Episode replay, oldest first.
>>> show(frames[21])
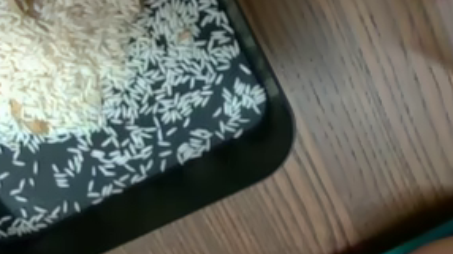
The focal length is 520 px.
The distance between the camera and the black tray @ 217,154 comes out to 10.3 inches.
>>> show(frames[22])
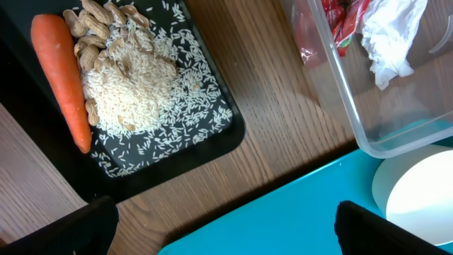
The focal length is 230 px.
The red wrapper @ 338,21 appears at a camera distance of 8.2 inches.
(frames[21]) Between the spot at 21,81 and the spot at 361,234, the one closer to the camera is the spot at 21,81.
